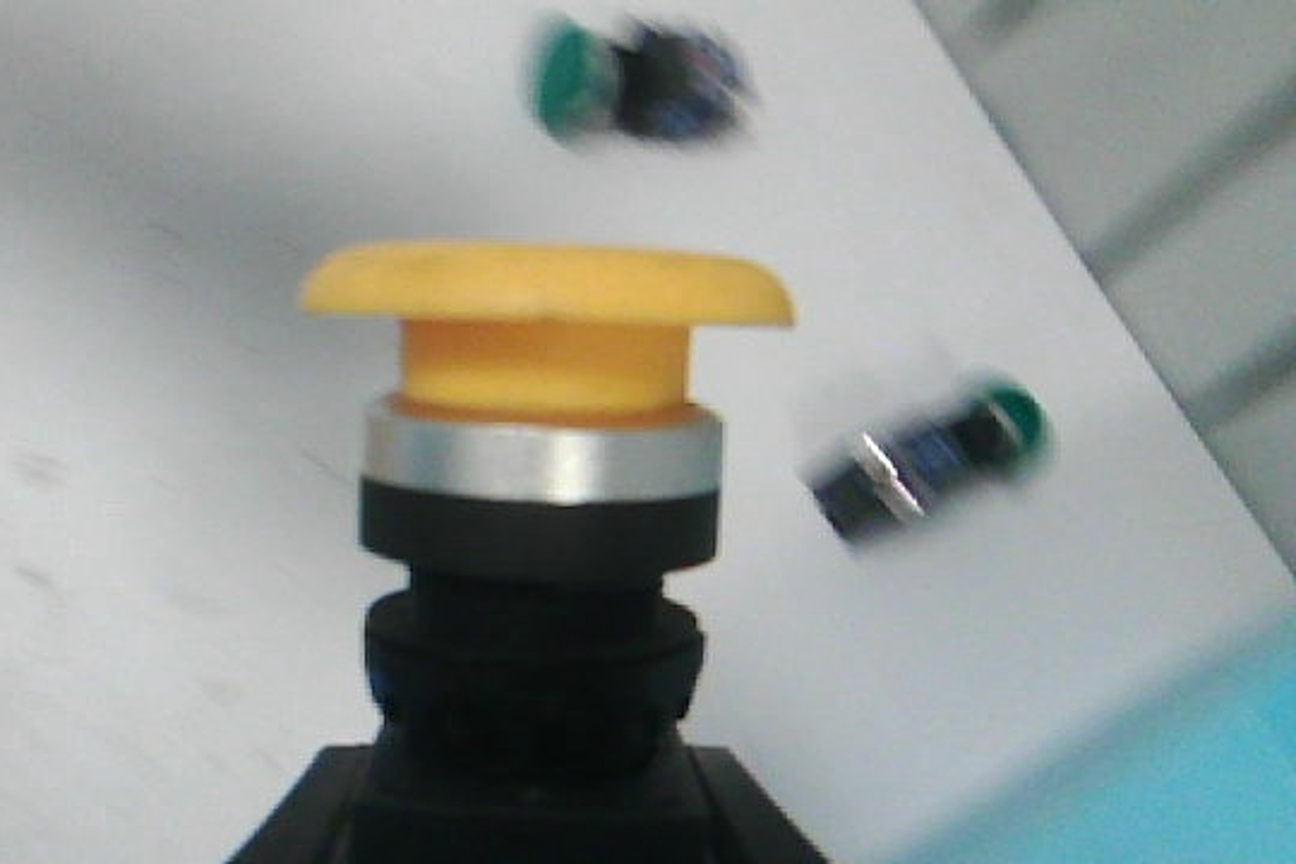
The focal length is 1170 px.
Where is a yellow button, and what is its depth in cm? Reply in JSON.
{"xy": [541, 334], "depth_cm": 8.8}
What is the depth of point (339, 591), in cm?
35.7
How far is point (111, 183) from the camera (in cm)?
38.0
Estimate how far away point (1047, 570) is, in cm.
44.8
